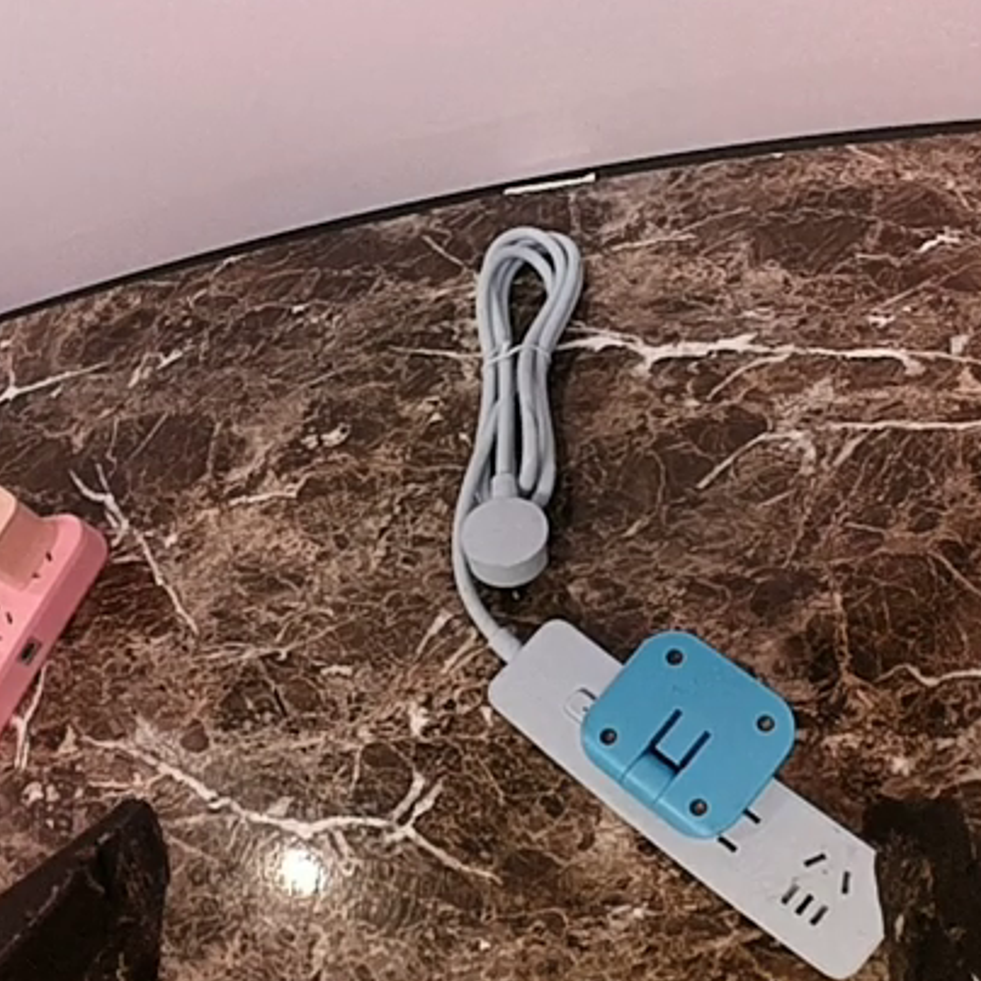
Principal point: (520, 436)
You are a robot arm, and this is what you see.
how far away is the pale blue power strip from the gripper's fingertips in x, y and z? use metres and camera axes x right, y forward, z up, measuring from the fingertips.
(0.098, 0.150, -0.094)
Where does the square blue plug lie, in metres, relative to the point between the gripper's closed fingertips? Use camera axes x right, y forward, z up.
(0.056, 0.171, -0.049)
